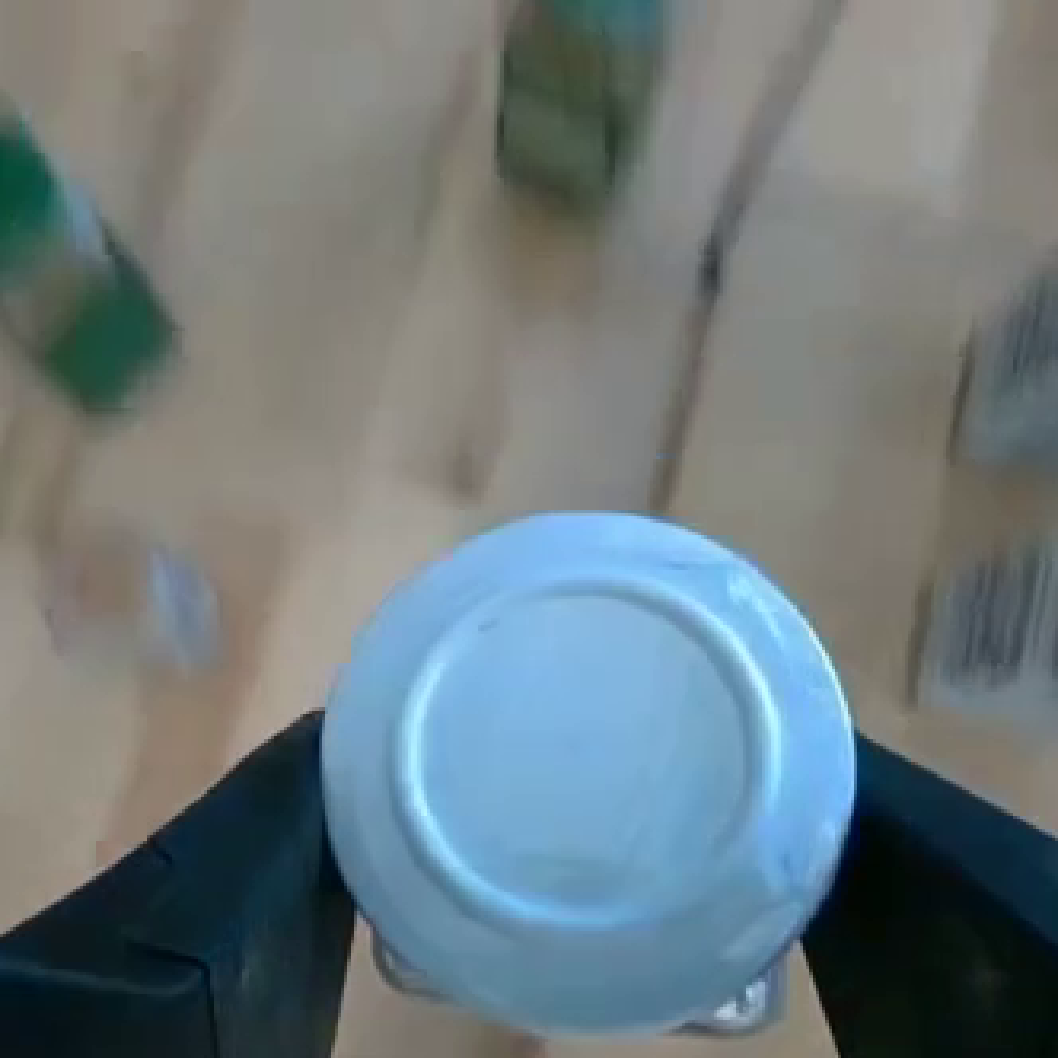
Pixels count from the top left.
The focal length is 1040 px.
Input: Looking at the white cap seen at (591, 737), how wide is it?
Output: 42mm.
